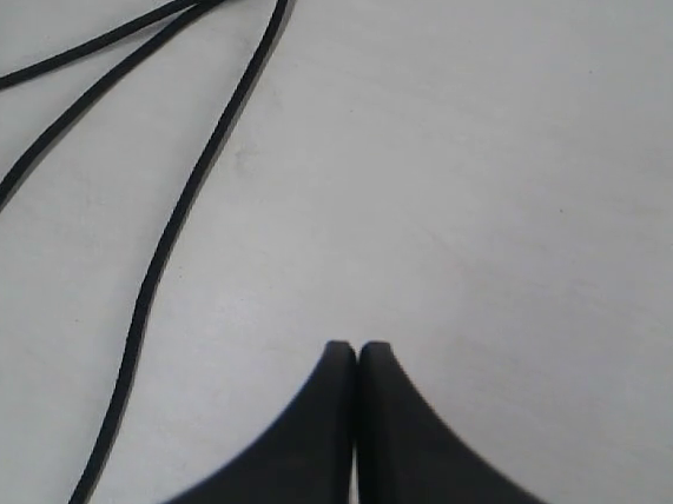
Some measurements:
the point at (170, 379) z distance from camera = 30.3 centimeters.
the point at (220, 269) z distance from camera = 31.9 centimeters.
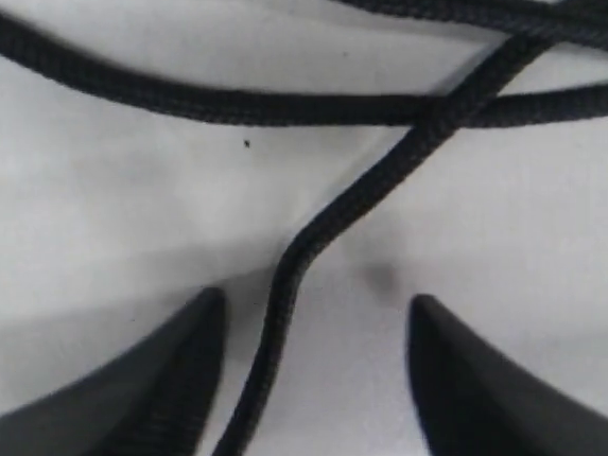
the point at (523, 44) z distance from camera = 10.7 centimeters.
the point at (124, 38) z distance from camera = 10.2 centimeters.
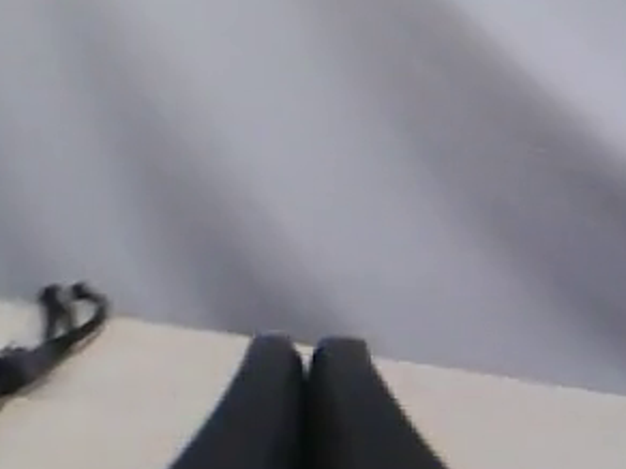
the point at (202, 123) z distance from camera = 99.7 centimeters.
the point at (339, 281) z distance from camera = 101.6 centimeters.
